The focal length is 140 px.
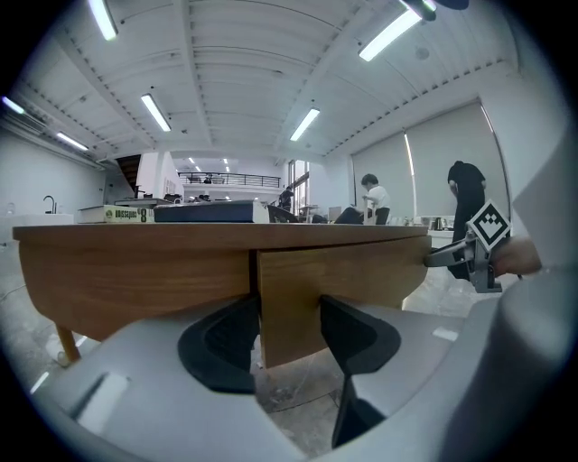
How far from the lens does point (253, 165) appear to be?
19.035 feet

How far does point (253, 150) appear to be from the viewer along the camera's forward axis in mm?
3840

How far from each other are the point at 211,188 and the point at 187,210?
6.512 meters

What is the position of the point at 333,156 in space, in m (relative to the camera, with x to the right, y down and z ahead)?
(1.546, -2.461, 4.182)

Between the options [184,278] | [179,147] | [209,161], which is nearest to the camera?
[184,278]

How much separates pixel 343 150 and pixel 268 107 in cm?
254.5

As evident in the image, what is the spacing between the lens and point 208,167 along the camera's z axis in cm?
531.3

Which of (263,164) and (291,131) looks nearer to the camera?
(291,131)

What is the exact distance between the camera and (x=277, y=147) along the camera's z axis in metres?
3.838

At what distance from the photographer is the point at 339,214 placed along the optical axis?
411.8 cm

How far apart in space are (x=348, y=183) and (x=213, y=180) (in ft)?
18.285

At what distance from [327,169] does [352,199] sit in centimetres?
162.2

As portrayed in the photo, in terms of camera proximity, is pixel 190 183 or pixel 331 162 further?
pixel 190 183

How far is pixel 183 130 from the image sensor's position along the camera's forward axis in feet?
7.408

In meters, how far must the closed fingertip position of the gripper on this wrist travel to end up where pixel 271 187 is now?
6.555

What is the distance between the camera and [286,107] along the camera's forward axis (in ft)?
7.757

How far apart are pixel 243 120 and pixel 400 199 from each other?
4.050 meters

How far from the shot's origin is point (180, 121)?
2.233 meters

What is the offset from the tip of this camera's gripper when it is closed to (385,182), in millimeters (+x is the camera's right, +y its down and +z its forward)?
(2324, -1166, 2672)

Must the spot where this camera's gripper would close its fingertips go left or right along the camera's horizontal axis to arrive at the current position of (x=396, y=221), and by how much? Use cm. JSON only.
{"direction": "right", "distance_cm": 229.0}

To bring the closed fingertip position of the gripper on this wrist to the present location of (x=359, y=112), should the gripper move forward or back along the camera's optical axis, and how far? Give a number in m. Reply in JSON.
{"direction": "forward", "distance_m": 2.157}

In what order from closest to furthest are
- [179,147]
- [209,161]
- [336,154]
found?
1. [179,147]
2. [336,154]
3. [209,161]

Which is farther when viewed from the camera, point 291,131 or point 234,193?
point 234,193

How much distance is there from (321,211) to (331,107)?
3363mm

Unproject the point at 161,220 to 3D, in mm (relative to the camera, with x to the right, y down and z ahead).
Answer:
(-293, -19, 248)

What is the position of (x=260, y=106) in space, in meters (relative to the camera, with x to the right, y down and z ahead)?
(-0.585, -2.602, 2.296)

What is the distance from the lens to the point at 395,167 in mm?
2487
